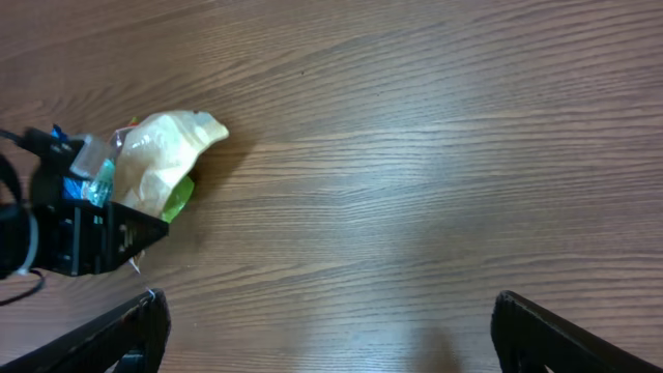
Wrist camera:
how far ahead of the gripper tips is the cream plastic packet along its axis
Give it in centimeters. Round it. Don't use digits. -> Twenty-nine centimetres
